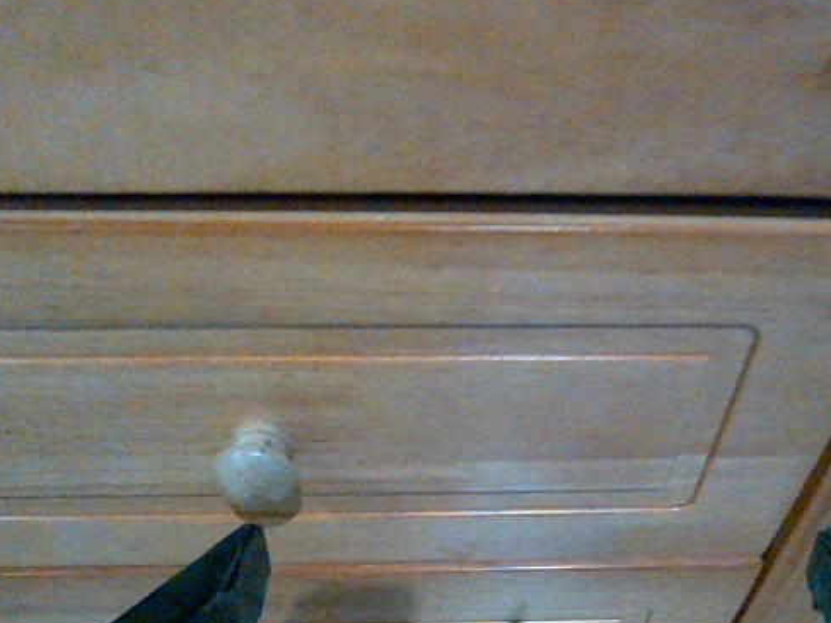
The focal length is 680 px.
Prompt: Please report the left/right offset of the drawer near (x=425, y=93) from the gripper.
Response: 1.9 centimetres to the left

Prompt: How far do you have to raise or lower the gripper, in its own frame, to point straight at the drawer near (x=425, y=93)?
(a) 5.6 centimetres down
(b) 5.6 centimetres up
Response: (b)

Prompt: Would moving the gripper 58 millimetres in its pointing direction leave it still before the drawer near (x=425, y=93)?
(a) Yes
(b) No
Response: (a)

